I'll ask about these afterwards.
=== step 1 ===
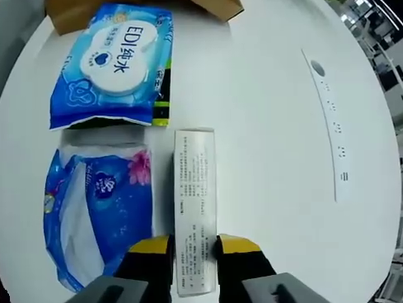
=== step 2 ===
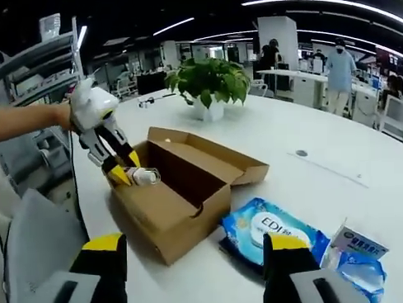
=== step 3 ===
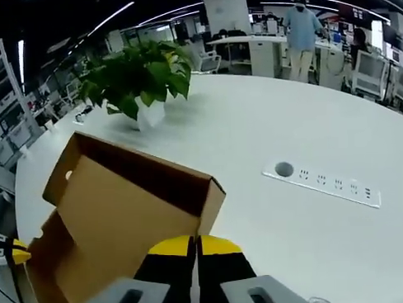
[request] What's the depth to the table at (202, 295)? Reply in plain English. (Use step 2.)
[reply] Roughly 19.5 centimetres from the viewpoint.
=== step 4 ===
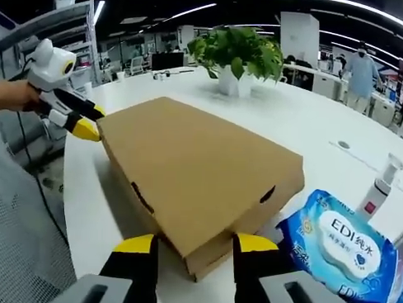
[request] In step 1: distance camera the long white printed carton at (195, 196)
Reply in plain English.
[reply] The long white printed carton at (195, 196) sits about 10.8 centimetres away.
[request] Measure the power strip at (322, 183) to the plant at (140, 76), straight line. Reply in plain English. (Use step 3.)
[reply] approx 51.1 centimetres
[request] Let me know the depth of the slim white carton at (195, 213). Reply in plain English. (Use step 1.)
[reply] Approximately 10.6 centimetres.
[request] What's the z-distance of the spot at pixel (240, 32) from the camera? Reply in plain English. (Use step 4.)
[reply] The depth is 47.0 centimetres.
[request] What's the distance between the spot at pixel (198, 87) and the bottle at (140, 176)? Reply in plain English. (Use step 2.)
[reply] I get 50.3 centimetres.
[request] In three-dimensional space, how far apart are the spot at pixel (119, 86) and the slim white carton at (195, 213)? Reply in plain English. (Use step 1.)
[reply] I'd say 12.3 centimetres.
